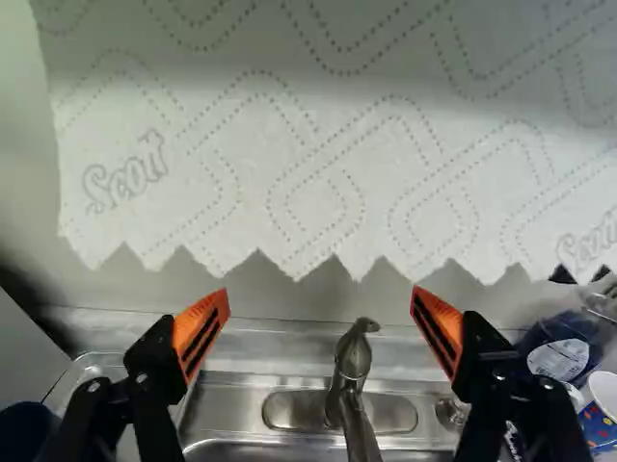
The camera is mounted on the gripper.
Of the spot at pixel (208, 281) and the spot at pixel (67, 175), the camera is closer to the spot at pixel (67, 175).
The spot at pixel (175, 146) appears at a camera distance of 7 centimeters.
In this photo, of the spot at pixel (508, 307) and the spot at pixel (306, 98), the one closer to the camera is the spot at pixel (306, 98).
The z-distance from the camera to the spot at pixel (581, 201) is 8 centimeters.
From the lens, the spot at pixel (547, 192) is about 8 centimeters away.
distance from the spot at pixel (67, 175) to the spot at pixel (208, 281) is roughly 33 centimeters
